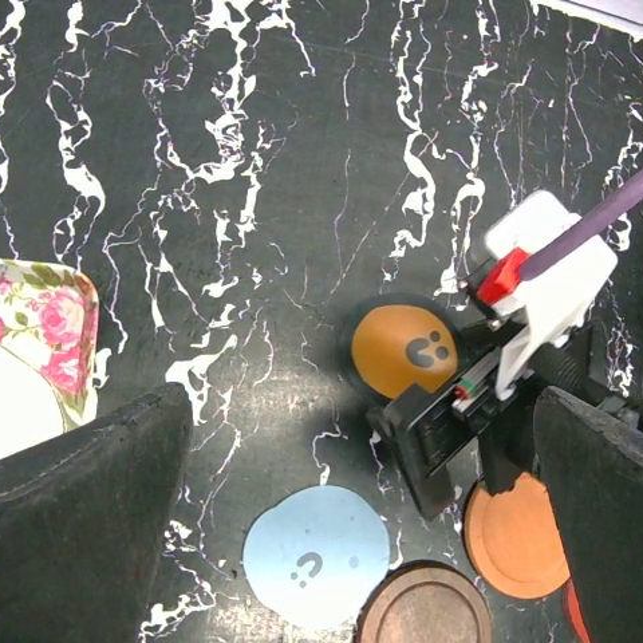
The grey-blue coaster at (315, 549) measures 8.2 centimeters across.
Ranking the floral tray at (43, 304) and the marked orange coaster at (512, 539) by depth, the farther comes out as the marked orange coaster.
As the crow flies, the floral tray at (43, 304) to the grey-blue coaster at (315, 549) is 21.6 centimeters.
